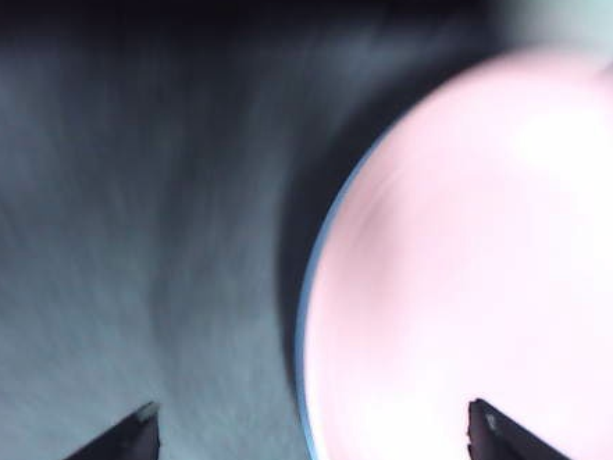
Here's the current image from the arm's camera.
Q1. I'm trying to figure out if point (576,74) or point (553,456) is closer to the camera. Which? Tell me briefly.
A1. Point (553,456) is nearer the lens.

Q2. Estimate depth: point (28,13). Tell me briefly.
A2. Roughly 19.4 cm from the viewpoint.

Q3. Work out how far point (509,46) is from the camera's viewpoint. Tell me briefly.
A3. Approximately 25.6 cm.

